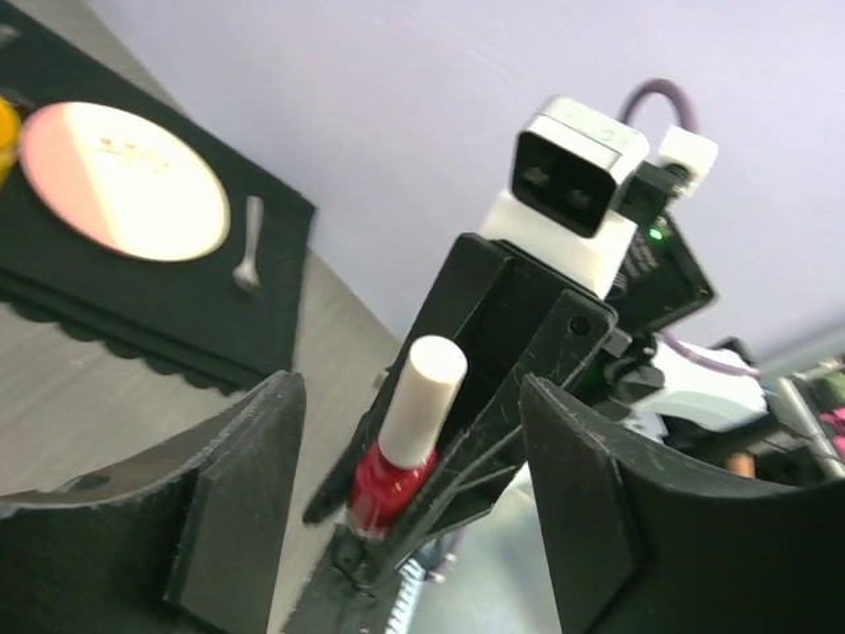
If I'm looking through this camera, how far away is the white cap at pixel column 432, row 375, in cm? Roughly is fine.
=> 13 cm
